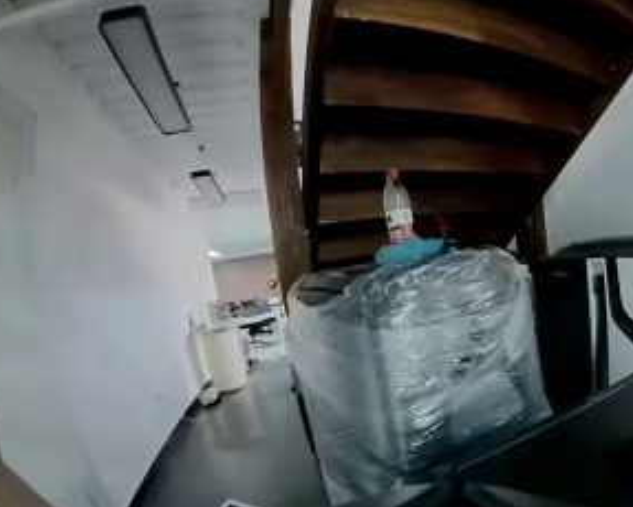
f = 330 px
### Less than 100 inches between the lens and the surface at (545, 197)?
Yes

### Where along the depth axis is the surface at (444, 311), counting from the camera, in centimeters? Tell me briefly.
The z-distance from the camera to the surface at (444, 311) is 57.9 centimeters.

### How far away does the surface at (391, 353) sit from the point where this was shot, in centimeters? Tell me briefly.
The estimated depth of the surface at (391, 353) from the camera is 57.7 centimeters.

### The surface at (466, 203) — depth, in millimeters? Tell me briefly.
The estimated depth of the surface at (466, 203) from the camera is 1613 millimeters.

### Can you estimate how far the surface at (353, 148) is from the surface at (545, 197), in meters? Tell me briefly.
The surface at (353, 148) lies at a distance from the surface at (545, 197) of about 1.128 meters.

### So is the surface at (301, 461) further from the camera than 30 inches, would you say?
Yes

